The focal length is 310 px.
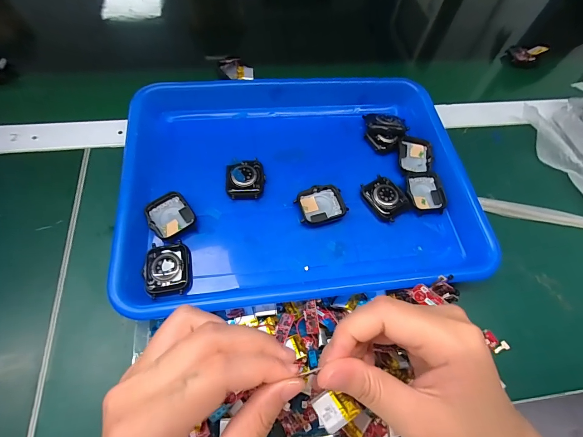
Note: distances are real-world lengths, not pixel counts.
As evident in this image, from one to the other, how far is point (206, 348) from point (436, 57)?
1897mm

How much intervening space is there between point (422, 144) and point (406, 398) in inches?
10.66

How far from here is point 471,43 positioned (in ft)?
4.691

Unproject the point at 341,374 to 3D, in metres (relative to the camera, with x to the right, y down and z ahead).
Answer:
(0.024, 0.076, 0.152)

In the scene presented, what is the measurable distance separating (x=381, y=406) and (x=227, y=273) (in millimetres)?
163

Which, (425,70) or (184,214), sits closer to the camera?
(184,214)

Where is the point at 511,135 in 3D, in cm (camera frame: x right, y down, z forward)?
(27.1, -10.2, 38.5)

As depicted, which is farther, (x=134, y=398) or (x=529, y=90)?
(x=529, y=90)

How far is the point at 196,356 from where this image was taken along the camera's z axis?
144mm

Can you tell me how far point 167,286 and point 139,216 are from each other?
69 mm

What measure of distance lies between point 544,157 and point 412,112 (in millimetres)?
170

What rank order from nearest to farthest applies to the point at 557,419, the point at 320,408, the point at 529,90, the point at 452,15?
the point at 320,408 → the point at 557,419 → the point at 529,90 → the point at 452,15

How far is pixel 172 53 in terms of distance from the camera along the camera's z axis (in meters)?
1.003

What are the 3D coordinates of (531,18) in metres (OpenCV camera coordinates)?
(0.587, -0.487, 0.763)

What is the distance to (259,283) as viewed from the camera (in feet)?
0.895

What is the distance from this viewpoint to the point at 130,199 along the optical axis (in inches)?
10.72

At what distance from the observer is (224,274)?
0.898 feet

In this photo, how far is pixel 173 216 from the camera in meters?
0.289

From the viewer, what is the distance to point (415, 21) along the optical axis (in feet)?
5.415

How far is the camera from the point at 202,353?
5.73 inches

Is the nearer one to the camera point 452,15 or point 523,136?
point 523,136

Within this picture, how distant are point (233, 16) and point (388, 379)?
3.948 feet

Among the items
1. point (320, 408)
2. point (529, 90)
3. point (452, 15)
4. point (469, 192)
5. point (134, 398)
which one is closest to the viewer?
point (134, 398)
